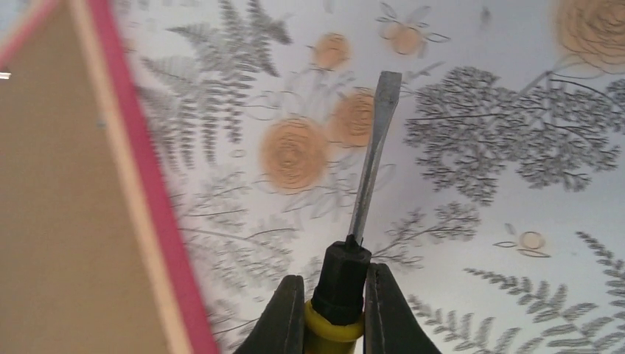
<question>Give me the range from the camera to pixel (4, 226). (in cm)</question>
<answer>I'd say 28.0 cm.</answer>
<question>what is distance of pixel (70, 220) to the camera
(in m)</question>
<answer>That's 0.240 m.</answer>
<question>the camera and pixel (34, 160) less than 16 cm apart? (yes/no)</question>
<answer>No</answer>
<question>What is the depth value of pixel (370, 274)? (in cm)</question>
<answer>It's about 8.3 cm away.</answer>
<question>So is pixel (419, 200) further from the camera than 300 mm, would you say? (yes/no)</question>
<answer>No</answer>
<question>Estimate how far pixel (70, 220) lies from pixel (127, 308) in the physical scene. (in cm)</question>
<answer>Around 8.8 cm, point to point.</answer>
